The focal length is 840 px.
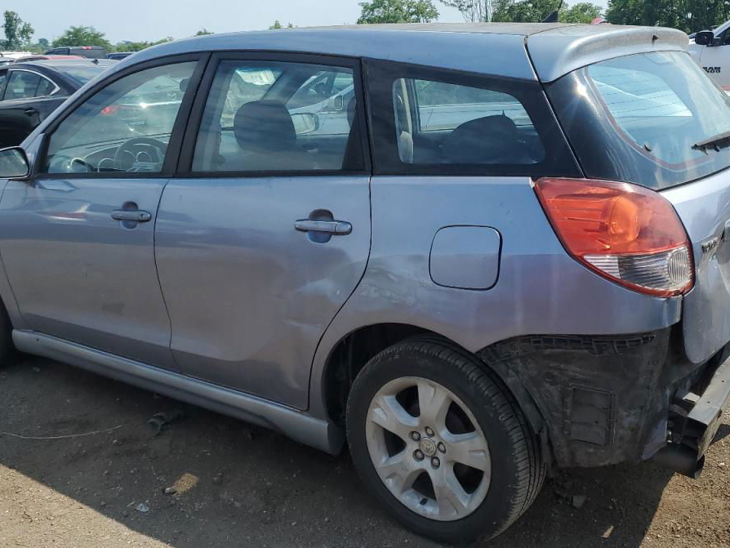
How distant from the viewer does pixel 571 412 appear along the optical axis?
2.61 metres

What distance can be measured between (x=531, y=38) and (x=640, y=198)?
2.35ft

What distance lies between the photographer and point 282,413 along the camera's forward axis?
329cm

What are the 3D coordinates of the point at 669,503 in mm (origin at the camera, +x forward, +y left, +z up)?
(3170, -1157, -872)

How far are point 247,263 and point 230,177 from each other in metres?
0.38

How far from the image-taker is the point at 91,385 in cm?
449

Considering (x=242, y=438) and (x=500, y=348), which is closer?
(x=500, y=348)

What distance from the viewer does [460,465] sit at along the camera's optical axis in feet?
9.56

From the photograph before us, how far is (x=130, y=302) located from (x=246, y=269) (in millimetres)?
792

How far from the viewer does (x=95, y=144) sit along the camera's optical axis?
399 cm

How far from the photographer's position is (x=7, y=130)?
920 centimetres

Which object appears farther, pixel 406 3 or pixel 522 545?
pixel 406 3

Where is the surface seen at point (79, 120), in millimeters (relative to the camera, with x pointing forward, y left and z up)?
(4039, 1363, 734)

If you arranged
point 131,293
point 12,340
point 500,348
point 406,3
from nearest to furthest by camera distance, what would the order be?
point 500,348
point 131,293
point 12,340
point 406,3

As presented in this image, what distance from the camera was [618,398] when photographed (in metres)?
2.54

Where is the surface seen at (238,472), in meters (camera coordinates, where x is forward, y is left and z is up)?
(3.54, 0.53, -0.83)

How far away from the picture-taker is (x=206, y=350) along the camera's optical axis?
11.4 ft

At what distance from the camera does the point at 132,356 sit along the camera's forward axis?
3834mm

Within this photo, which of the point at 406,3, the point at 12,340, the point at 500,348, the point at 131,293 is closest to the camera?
the point at 500,348

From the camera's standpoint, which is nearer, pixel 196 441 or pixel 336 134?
pixel 336 134

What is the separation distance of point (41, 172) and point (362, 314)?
2081mm

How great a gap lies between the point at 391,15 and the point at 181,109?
34369 mm

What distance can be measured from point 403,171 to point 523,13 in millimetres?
7899
